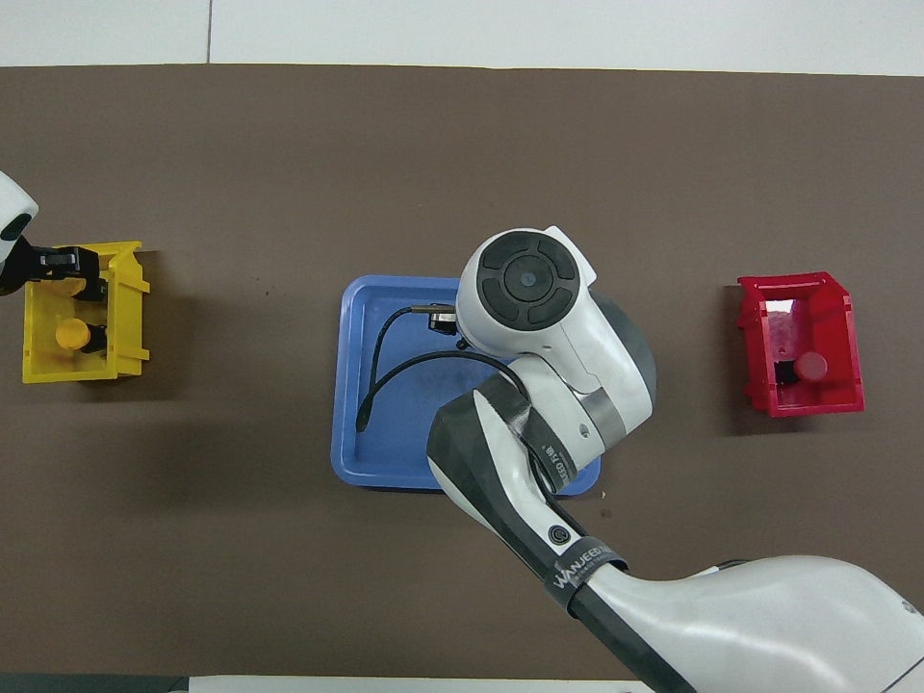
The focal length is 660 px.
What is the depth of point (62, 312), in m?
0.836
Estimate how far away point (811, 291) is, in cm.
83.2
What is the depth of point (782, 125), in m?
0.889
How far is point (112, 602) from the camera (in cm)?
81.4
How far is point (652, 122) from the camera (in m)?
0.889
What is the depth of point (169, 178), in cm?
88.1
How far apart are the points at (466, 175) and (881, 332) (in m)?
0.581
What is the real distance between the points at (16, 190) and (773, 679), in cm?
71.2
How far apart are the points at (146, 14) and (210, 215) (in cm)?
30.6
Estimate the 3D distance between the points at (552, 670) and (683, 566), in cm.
20.7
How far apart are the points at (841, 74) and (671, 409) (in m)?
0.517
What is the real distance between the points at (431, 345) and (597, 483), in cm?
27.5
